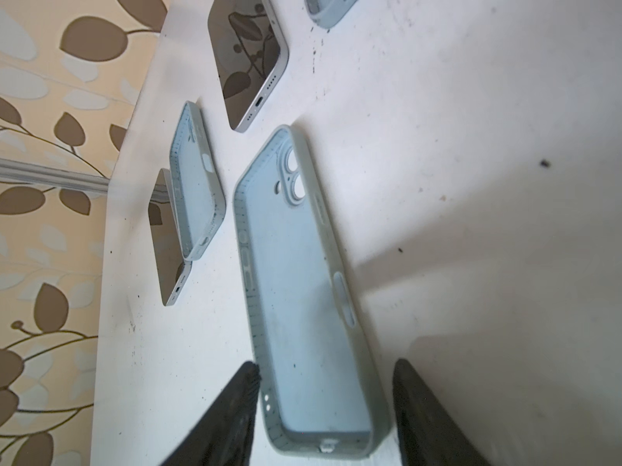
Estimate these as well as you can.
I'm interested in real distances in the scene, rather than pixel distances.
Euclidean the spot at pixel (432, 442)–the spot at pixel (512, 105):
9 centimetres
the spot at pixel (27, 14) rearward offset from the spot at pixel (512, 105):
37 centimetres
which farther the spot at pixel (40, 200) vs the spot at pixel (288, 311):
the spot at pixel (40, 200)
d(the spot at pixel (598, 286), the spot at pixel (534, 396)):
3 centimetres
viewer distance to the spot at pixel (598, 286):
6 centimetres
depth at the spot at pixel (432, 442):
7 centimetres
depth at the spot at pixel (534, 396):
7 centimetres
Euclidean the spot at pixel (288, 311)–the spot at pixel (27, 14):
65 centimetres
